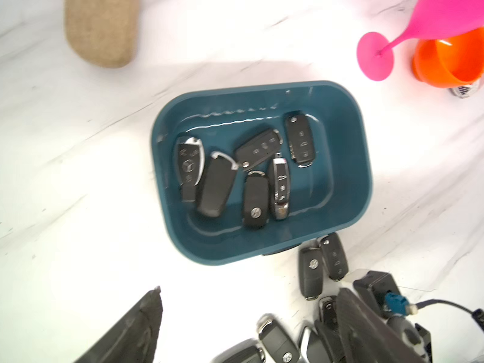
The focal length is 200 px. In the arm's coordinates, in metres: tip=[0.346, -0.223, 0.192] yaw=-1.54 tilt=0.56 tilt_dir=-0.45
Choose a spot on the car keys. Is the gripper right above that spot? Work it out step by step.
Car keys: pixel (254, 201)
Going straight down, the gripper lands at: (203, 227)
Error right in the picture: about 0.063 m
Error up in the picture: about 0.030 m
Picture right, in the arm's axes = (cos(yaw), sin(yaw)) = (cos(-1.54), sin(-1.54)) = (0.031, -1.000)
Picture up, in the arm's axes = (-sin(yaw), cos(yaw)) = (1.000, 0.031)
Move = error right * picture right + error up * picture up = 0.063 * (0.031, -1.000) + 0.030 * (1.000, 0.031) = (0.032, -0.062) m
New position = tip + move = (0.346, -0.223) + (0.032, -0.062) = (0.378, -0.285) m
Length of the move = sqrt(0.032^2 + (-0.062)^2) = 0.070 m
Lined up (within 0.02 m)? 0.070 >= 0.02, so no
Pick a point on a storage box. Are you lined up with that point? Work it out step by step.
Storage box: pixel (350, 157)
Going straight down, the gripper lands at: (203, 227)
Error right in the picture: about 0.186 m
Error up in the picture: about 0.082 m
Picture right, in the arm's axes = (cos(yaw), sin(yaw)) = (cos(-1.54), sin(-1.54)) = (0.031, -1.000)
Picture up, in the arm's axes = (-sin(yaw), cos(yaw)) = (1.000, 0.031)
Move = error right * picture right + error up * picture up = 0.186 * (0.031, -1.000) + 0.082 * (1.000, 0.031) = (0.088, -0.183) m
New position = tip + move = (0.346, -0.223) + (0.088, -0.183) = (0.434, -0.406) m
Length of the move = sqrt(0.088^2 + (-0.183)^2) = 0.203 m
Lined up (within 0.02 m)? 0.203 >= 0.02, so no
